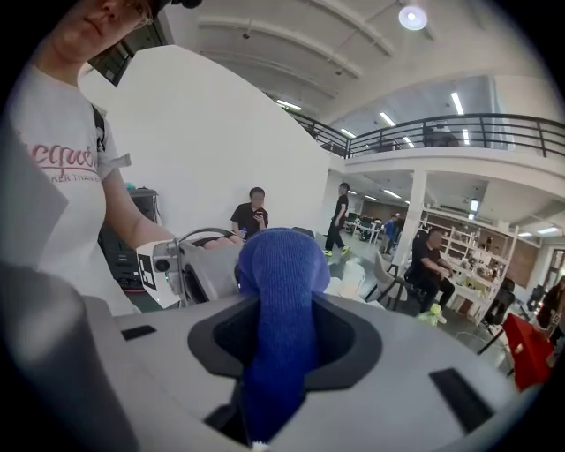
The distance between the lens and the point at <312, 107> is 5.06m.
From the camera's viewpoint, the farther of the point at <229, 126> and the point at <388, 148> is the point at <388, 148>.
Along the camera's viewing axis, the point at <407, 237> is 2.16m out.
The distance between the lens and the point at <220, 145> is 1.51m.
